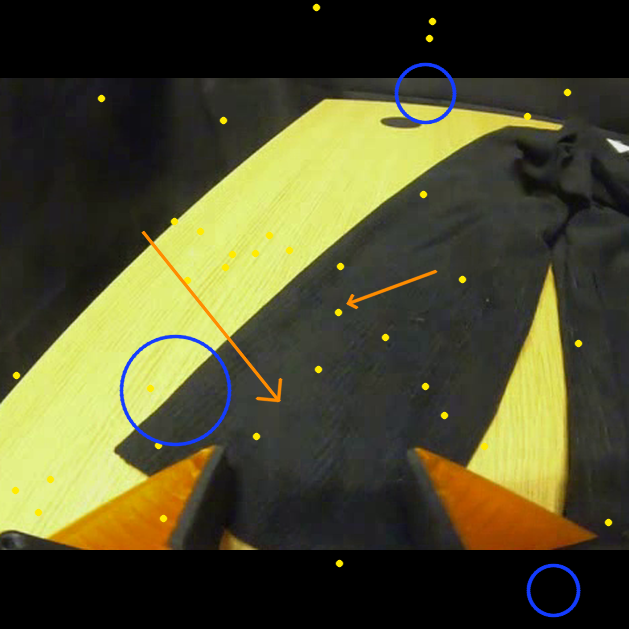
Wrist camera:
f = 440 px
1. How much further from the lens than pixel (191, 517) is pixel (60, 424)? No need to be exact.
60 mm.
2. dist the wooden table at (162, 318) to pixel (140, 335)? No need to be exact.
16 mm.
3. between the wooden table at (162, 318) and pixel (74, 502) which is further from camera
The wooden table at (162, 318).
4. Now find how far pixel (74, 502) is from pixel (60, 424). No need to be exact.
42 mm.
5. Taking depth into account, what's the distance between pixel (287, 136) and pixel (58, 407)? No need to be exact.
391 mm.
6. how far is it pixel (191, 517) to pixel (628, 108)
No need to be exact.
925 mm.
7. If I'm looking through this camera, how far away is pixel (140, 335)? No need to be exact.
197 mm.
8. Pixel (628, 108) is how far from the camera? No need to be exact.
550 mm.
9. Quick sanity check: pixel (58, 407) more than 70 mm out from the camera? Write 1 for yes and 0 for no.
1
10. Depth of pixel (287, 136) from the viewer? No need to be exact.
429 mm.
